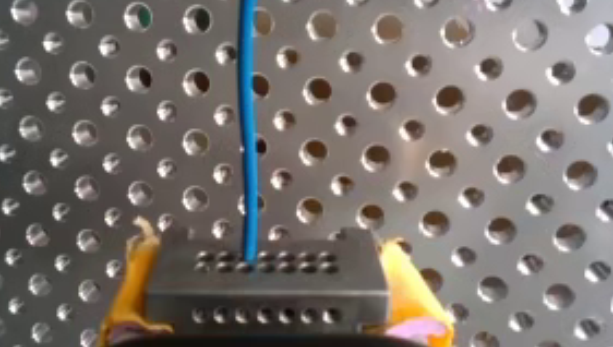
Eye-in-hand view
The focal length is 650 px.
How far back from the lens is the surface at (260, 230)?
22.5 centimeters from the camera.

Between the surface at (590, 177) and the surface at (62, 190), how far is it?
About 17.5 centimeters, straight-line.

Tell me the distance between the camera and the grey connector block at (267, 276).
Maybe 11.7 centimeters.

